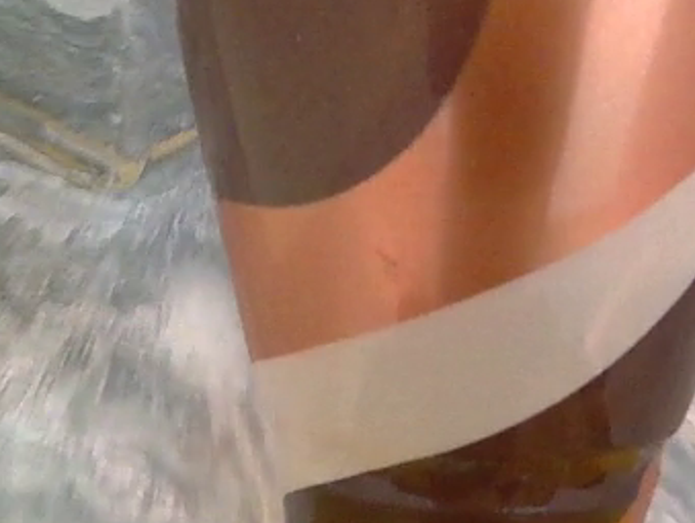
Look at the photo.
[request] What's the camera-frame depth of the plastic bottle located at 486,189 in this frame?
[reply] About 5.0 cm from the camera.
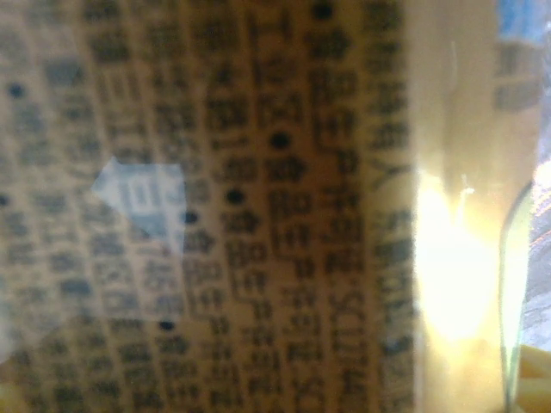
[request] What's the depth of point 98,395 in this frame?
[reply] About 4.1 cm from the camera.
